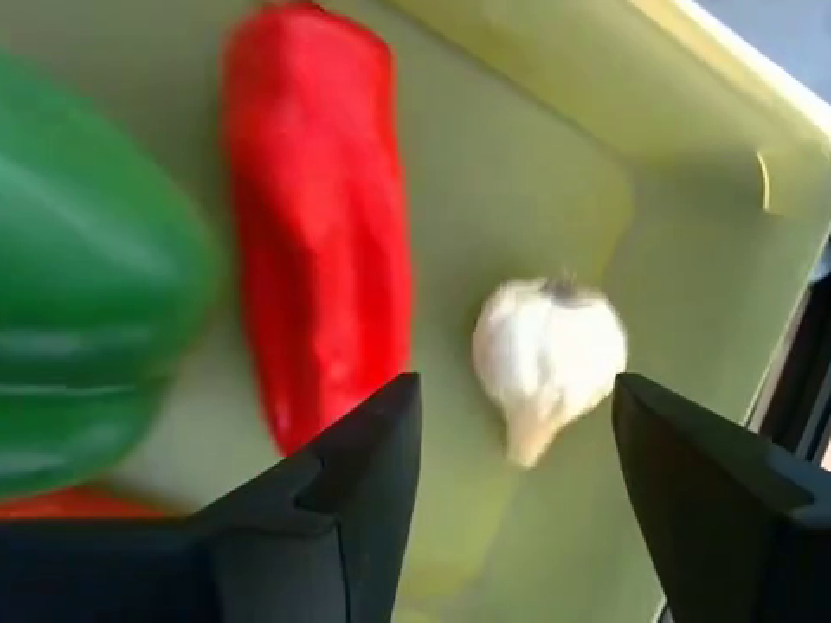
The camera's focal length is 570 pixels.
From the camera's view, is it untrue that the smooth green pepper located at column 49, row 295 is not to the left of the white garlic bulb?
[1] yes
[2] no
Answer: [1]
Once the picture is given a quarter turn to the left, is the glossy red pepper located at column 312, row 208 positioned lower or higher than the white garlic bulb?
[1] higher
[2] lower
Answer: [2]
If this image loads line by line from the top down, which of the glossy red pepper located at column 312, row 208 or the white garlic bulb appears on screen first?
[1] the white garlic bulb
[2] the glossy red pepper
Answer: [2]
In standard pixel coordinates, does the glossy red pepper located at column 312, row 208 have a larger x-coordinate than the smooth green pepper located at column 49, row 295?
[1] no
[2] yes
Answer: [2]
